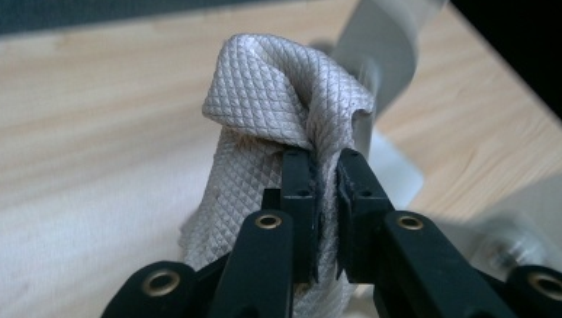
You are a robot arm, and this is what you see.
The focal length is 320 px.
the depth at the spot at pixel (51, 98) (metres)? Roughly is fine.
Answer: The depth is 0.22 metres.
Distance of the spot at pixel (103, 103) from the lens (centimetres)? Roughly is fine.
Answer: It's 23 centimetres away.
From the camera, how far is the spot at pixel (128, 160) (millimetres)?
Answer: Close to 215 millimetres.
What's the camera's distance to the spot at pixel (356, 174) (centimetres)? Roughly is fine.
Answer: The depth is 9 centimetres.
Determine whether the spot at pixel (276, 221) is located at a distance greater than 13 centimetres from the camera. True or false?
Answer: False
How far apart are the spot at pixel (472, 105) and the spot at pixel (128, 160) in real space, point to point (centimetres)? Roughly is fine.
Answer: 35 centimetres
